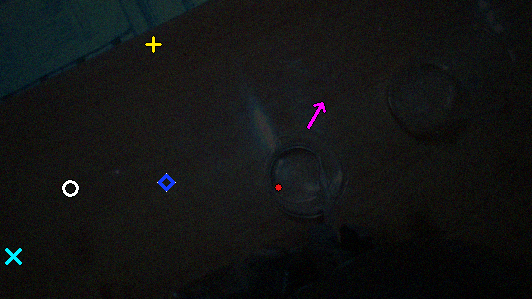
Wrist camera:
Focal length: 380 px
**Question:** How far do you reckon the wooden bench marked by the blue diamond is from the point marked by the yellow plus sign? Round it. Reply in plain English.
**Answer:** Roughly 0.15 meters in a straight line.

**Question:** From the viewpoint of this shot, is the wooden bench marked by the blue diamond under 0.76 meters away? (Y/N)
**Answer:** Y

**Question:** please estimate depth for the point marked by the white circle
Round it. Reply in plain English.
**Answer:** Roughly 0.41 meters from the viewpoint.

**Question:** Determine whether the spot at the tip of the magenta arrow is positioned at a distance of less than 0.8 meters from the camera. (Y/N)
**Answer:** Y

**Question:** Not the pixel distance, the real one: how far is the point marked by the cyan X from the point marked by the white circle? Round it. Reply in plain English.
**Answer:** Around 0.09 meters, point to point.

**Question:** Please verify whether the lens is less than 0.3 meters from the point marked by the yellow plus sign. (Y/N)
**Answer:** N

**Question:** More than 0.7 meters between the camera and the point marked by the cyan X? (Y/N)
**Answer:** N

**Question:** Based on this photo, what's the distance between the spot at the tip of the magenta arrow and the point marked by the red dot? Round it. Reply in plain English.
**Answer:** Just about 0.10 meters.

